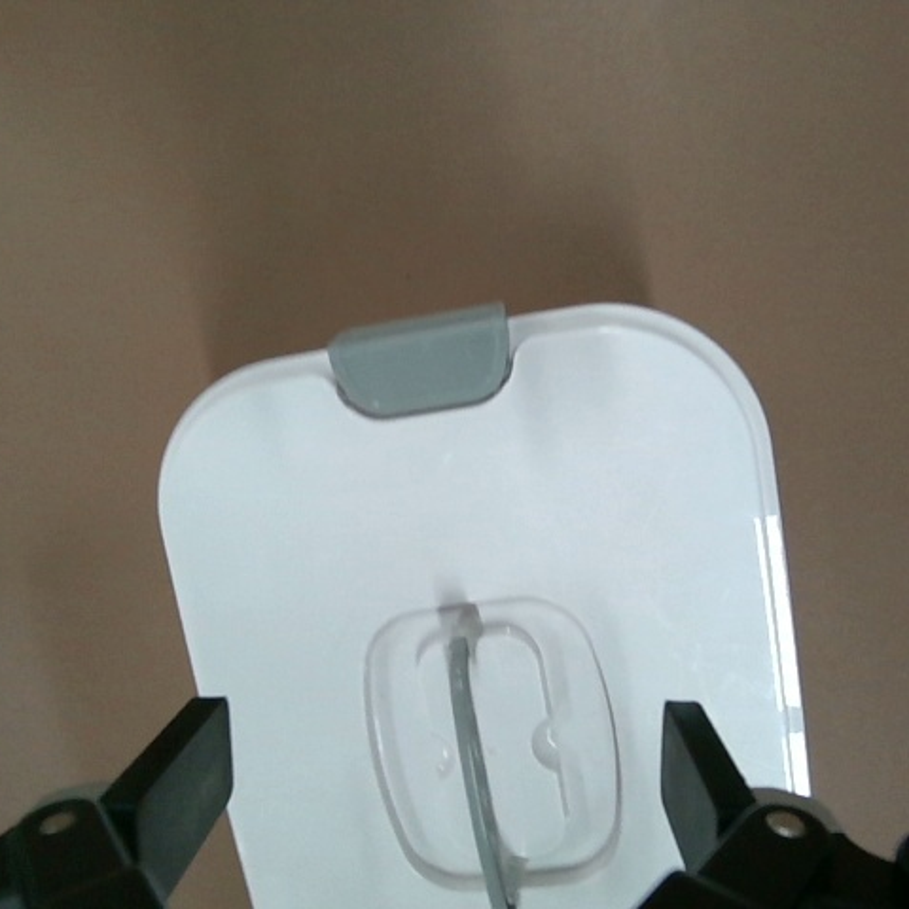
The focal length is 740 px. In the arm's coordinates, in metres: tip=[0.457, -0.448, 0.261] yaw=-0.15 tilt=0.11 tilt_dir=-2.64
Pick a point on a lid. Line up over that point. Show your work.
Lid: pixel (483, 538)
Spot straight below the gripper: (491, 583)
Offset right in the image ~ -0.002 m
Offset up in the image ~ 0.017 m
Image right, in the arm's axes = (cos(yaw), sin(yaw)) = (cos(-0.15), sin(-0.15)) = (0.989, -0.149)
Image up, in the arm's axes = (-sin(yaw), cos(yaw)) = (0.149, 0.989)
Move = offset right * image right + offset up * image up = -0.002 * (0.989, -0.149) + 0.017 * (0.149, 0.989) = (0.001, 0.017) m
New position = tip + move = (0.457, -0.448) + (0.001, 0.017) = (0.458, -0.431) m
Length of the move = sqrt(0.001**2 + 0.017**2) = 0.017 m
Lined up already (within 0.02 m)? 0.017 < 0.02, so yes
